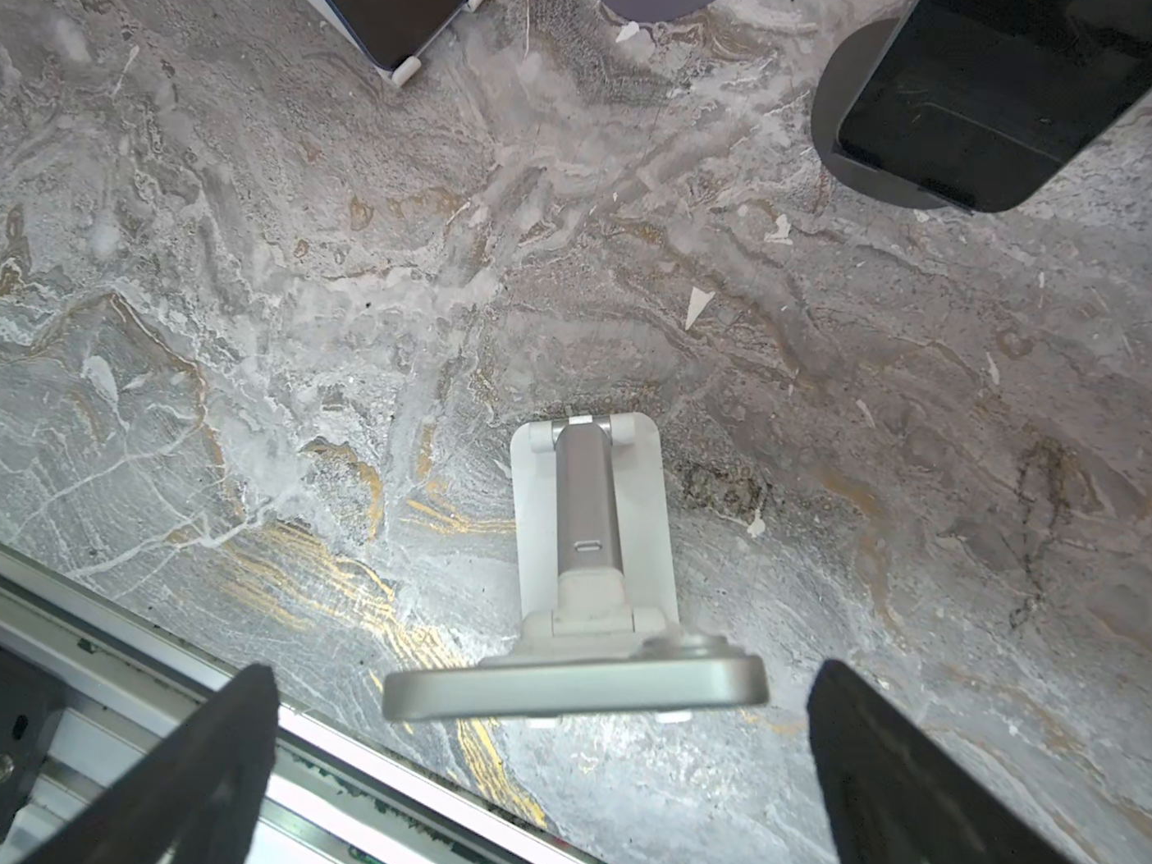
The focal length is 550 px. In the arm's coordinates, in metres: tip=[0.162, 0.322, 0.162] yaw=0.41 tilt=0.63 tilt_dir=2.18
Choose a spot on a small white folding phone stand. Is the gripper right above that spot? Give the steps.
Small white folding phone stand: at (589, 528)
Going straight down, the gripper lands at: (537, 687)
Gap right in the picture ~ 0.005 m
Gap up in the picture ~ 0.017 m
Picture right, in the arm's axes = (cos(yaw), sin(yaw)) = (cos(0.41), sin(0.41)) = (0.917, 0.399)
Picture up, in the arm's axes = (-sin(yaw), cos(yaw)) = (-0.399, 0.917)
Move = gap right * picture right + gap up * picture up = 0.005 * (0.917, 0.399) + 0.017 * (-0.399, 0.917) = (-0.002, 0.018) m
Target = tip + move = (0.162, 0.322) + (-0.002, 0.018) = (0.160, 0.340) m
Distance to move = sqrt((-0.002)**2 + 0.018**2) = 0.018 m
Lined up (within 0.02 m)? 0.018 < 0.02, so yes
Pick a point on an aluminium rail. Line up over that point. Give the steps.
Aluminium rail: at (151, 646)
Going straight down, the gripper lands at: (537, 687)
Gap right in the picture ~ -0.205 m
Gap up in the picture ~ -0.043 m (measured parallel to the ground, though from here the point appears above the landing spot)
Picture right, in the arm's axes = (cos(yaw), sin(yaw)) = (cos(0.41), sin(0.41)) = (0.917, 0.399)
Picture up, in the arm's axes = (-sin(yaw), cos(yaw)) = (-0.399, 0.917)
Move = gap right * picture right + gap up * picture up = -0.205 * (0.917, 0.399) + (-0.043) * (-0.399, 0.917) = (-0.171, -0.121) m
Target = tip + move = (0.162, 0.322) + (-0.171, -0.121) = (-0.009, 0.201) m
Distance to move = sqrt((-0.171)**2 + (-0.121)**2) = 0.209 m
Lined up before moving (within 0.02 m)? 0.209 >= 0.02, so no
